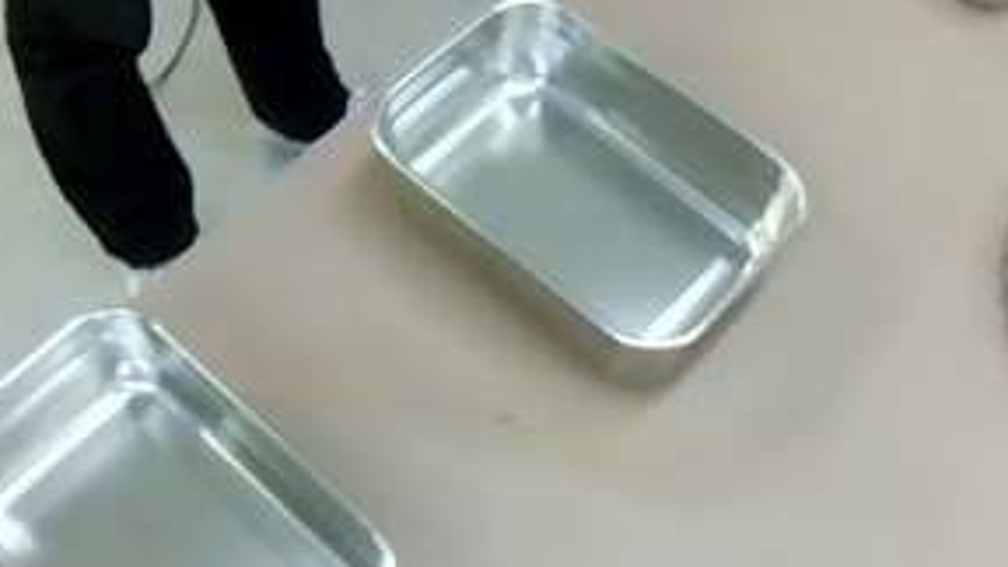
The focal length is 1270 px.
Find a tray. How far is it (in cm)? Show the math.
Location: (607, 201)
Edges: (444, 50), (733, 299)
Apparent span = sqrt((733 - 444)**2 + (299 - 50)**2) = 381 px
True span ~ 18.1 cm
Distance = focal length * true span / apparent span = 1270 * 18.1 / 381 = 60.3 cm
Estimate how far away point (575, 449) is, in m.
0.559
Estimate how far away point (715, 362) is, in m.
0.574
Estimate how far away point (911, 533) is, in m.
0.529
